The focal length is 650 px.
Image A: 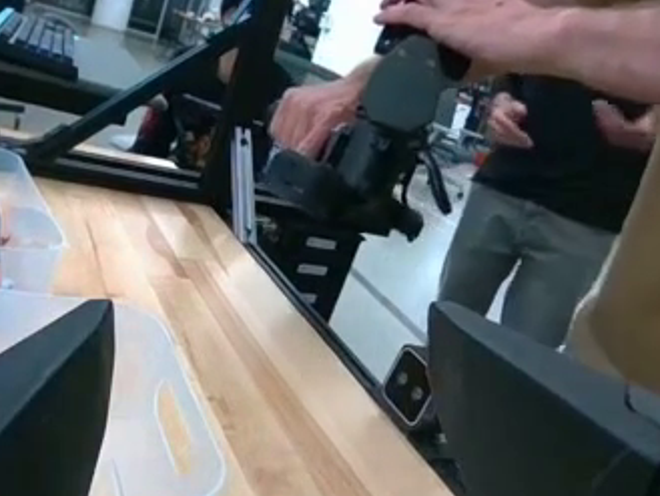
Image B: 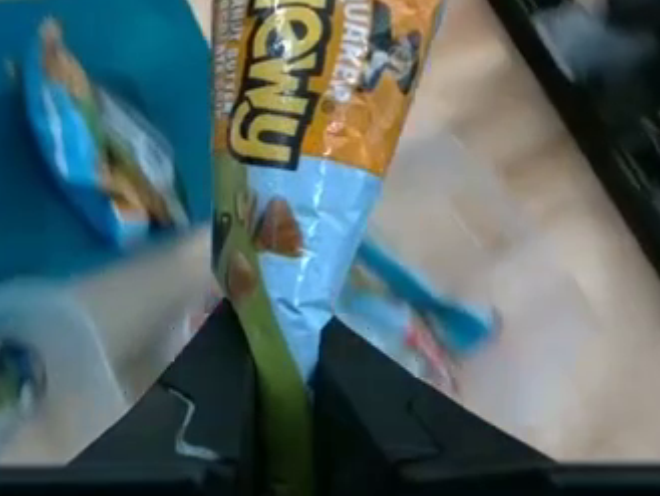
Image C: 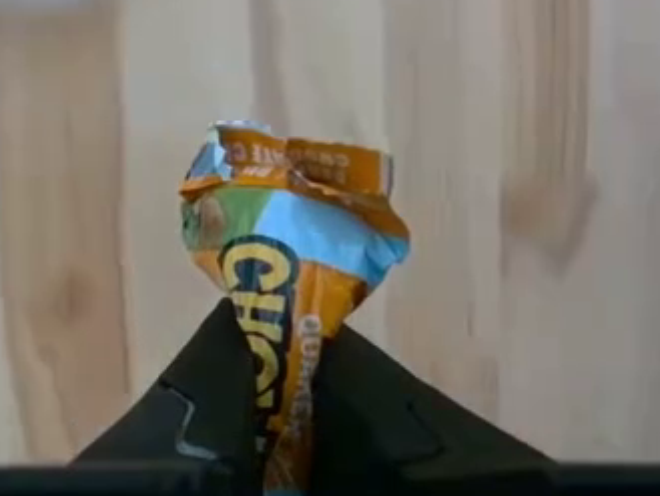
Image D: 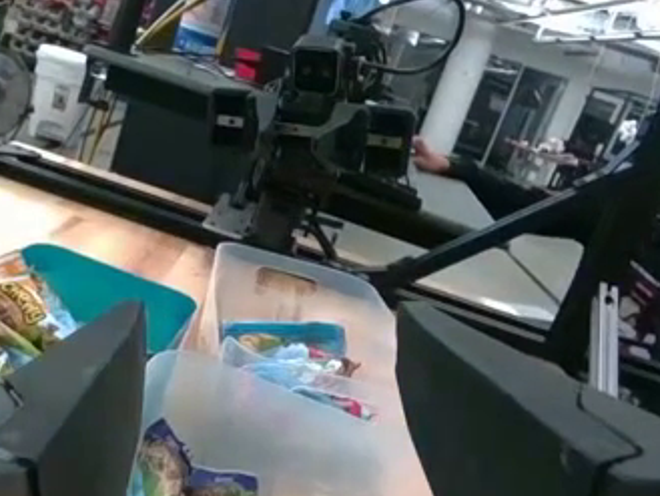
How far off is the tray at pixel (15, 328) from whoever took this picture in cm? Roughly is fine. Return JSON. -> {"result_cm": 36}
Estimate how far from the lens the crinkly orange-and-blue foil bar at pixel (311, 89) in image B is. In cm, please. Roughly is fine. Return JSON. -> {"result_cm": 8}
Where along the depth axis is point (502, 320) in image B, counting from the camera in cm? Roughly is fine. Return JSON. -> {"result_cm": 45}
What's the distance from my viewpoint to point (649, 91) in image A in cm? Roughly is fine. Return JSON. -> {"result_cm": 42}
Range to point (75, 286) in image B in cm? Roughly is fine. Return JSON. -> {"result_cm": 30}
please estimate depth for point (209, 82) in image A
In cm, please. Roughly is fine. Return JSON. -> {"result_cm": 86}
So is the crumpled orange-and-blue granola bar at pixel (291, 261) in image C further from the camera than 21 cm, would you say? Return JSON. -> {"result": false}
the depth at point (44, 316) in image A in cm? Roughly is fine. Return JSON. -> {"result_cm": 35}
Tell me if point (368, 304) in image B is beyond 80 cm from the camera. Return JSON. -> {"result": false}
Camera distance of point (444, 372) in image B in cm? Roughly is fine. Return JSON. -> {"result_cm": 38}
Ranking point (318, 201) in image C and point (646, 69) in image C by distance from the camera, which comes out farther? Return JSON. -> {"result": "point (646, 69) in image C"}
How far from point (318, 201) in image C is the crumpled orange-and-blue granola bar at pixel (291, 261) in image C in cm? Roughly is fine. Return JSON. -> {"result_cm": 1}
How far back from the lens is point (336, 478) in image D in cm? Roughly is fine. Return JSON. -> {"result_cm": 36}
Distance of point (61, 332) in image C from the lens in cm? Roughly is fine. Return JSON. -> {"result_cm": 21}
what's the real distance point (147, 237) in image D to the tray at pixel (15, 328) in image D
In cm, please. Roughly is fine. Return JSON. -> {"result_cm": 38}
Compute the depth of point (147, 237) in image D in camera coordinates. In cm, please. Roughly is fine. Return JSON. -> {"result_cm": 74}
